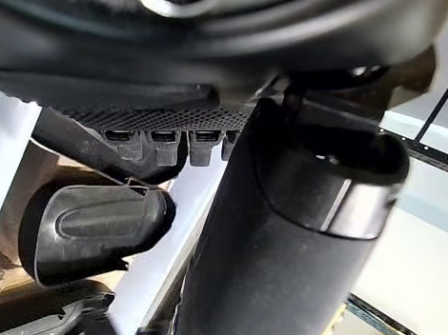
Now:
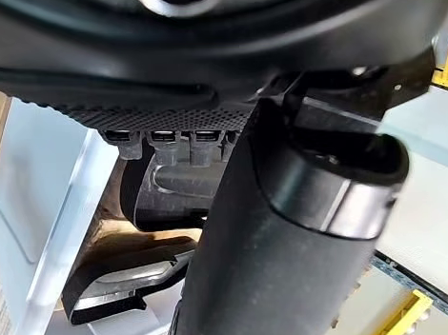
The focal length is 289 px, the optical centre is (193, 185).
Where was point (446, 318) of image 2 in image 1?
[357, 319]
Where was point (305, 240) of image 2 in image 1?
on the gripper
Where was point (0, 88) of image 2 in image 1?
on the gripper
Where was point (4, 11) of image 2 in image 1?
on the gripper
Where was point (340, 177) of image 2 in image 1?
on the gripper
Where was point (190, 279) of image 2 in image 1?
on the gripper
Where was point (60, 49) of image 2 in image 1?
on the gripper
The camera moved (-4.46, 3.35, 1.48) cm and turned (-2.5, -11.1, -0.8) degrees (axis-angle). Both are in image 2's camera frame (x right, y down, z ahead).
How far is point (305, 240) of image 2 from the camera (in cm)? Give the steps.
Match in image 1: it moves with the camera, so can't triangulate
Depth ≈ 6.1 cm
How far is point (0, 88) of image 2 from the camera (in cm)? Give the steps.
Match in image 1: it moves with the camera, so can't triangulate
Depth ≈ 6.0 cm
